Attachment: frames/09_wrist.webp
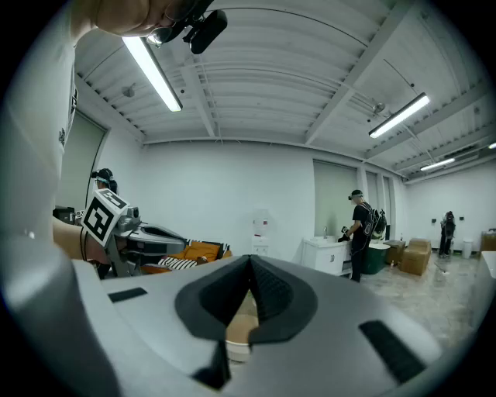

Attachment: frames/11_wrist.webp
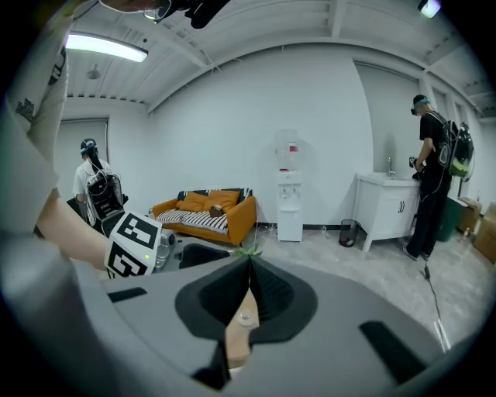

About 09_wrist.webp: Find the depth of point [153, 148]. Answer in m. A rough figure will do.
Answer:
2.4 metres
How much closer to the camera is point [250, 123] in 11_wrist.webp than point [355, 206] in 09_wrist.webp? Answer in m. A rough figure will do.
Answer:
1.0 metres
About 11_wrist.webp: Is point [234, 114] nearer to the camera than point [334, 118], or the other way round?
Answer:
point [334, 118]
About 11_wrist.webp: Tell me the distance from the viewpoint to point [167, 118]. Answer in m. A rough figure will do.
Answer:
2.0 metres
